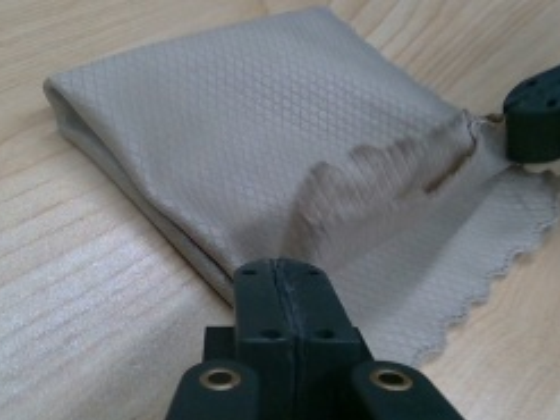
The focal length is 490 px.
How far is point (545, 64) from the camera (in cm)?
23.4
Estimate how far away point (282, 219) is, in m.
0.116
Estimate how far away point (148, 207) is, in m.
0.131
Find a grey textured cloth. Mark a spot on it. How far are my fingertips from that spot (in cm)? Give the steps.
Where the fingertips would meet: pixel (271, 301), depth ≈ 11.2 cm
Grey textured cloth: pixel (282, 150), depth ≈ 15.0 cm
Forward = object depth - fingertip depth = 15.0 - 11.2 = 3.8 cm
Right of the fingertips ≈ 0.7 cm
Down from the fingertips ≈ -4.3 cm
Straight-line distance = sqrt(forward^2 + right^2 + down^2) = sqrt(3.8^2 + 0.7^2 + (-4.3)^2) = 5.8 cm
